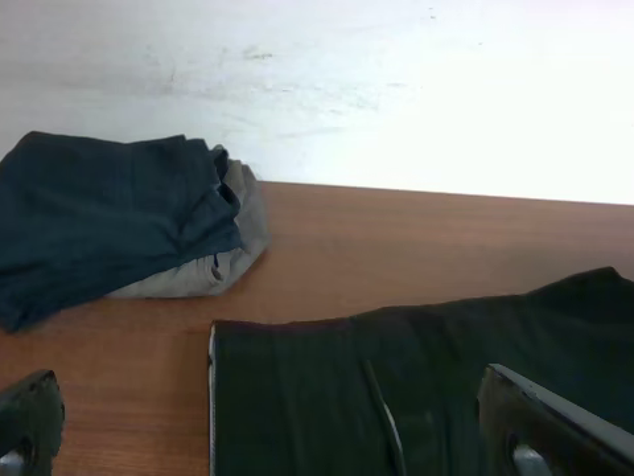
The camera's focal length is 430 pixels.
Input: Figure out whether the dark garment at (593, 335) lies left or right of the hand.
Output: right
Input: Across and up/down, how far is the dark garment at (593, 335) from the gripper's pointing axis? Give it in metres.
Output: 0.272 right, then 0.159 down
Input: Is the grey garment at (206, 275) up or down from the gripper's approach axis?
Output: down
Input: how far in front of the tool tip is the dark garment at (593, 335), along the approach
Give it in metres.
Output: 0.217
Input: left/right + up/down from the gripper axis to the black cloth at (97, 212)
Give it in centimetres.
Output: 16.4 left, then 8.1 down
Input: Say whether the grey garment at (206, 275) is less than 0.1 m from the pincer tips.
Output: No
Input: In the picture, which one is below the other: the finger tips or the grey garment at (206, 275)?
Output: The finger tips
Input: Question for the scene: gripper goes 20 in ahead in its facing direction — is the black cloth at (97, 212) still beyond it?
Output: No
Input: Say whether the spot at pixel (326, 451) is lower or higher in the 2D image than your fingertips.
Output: Lower
